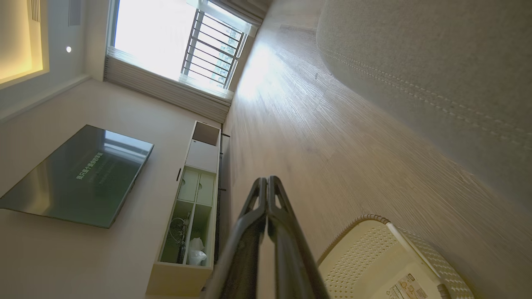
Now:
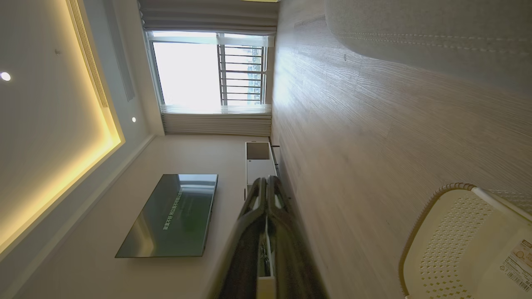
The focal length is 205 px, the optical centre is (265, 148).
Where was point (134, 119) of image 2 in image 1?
[68, 49]
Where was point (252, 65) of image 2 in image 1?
[226, 46]
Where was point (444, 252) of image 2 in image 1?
[346, 270]
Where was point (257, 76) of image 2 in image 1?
[229, 59]
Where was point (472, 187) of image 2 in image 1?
[387, 221]
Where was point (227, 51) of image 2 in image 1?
[206, 21]
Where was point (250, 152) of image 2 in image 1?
[197, 133]
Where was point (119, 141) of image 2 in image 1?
[41, 68]
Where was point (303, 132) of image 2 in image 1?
[256, 130]
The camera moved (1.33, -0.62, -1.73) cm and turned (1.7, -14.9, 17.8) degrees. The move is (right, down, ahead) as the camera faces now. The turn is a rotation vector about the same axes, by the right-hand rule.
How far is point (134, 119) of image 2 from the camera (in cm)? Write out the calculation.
Match in image 1: (68, 49)
Lens distortion: too large to triangulate
Estimated depth ≈ 305.2 cm
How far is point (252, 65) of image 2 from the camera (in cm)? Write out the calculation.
Match in image 1: (226, 46)
Lens distortion: small
Without the rotation = (226, 46) rotated by (-1.7, 14.9, -17.8) degrees = (252, 65)
Disparity in x = 252 - 252 = 0 px, too small to triangulate
Estimated depth ≈ 318.4 cm
